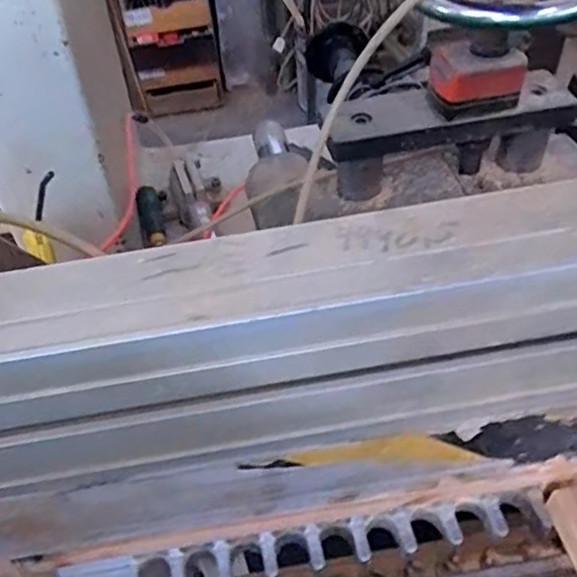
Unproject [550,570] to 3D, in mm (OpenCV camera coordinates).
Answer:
(169, 182, 428)

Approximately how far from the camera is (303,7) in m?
1.996

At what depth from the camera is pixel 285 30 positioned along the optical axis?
2.053m

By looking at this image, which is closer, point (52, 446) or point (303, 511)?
point (52, 446)

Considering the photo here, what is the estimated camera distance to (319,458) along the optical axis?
0.320 metres

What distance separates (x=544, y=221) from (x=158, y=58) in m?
2.544

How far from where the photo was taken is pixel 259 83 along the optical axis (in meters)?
2.829

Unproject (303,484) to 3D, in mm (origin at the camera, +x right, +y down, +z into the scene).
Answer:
(7, 105, 343)

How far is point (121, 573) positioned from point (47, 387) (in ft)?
0.812

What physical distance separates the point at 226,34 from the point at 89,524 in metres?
2.547

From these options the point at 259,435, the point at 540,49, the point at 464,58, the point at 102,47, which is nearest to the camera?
the point at 259,435

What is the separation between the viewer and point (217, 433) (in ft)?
0.945

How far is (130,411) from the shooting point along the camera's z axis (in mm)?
264

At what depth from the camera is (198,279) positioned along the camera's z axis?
248mm

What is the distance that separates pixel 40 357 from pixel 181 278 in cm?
6.1

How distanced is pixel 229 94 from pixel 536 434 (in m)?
2.708

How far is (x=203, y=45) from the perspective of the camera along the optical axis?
2543 millimetres

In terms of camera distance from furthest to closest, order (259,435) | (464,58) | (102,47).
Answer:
(102,47) > (464,58) > (259,435)

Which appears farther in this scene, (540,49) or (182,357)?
(540,49)

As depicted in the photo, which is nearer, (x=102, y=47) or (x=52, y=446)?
(x=52, y=446)

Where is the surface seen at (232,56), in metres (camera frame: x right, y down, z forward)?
(-0.240, -0.992, 2.659)

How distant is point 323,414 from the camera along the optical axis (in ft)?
0.954

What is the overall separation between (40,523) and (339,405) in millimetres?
171
